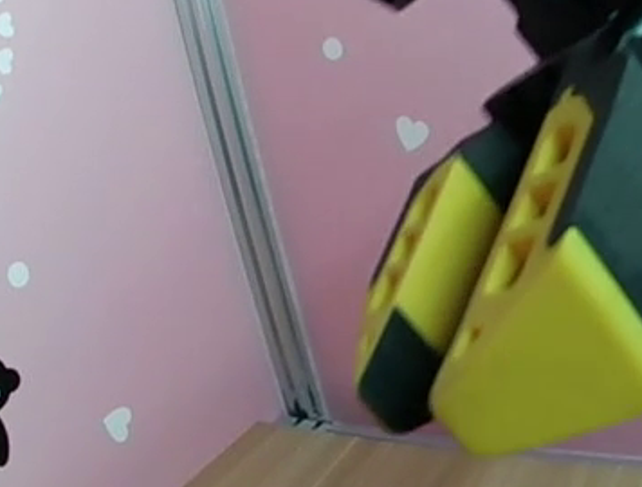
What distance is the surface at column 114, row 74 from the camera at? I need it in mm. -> Roughly 750 millimetres.
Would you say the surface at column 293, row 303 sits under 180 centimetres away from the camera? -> yes
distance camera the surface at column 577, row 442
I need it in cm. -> Depth: 74 centimetres.
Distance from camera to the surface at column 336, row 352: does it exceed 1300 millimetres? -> no
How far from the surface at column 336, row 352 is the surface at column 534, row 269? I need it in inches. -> Roughly 31 inches.
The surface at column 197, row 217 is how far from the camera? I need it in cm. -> The camera is 84 centimetres from the surface at column 197, row 217.
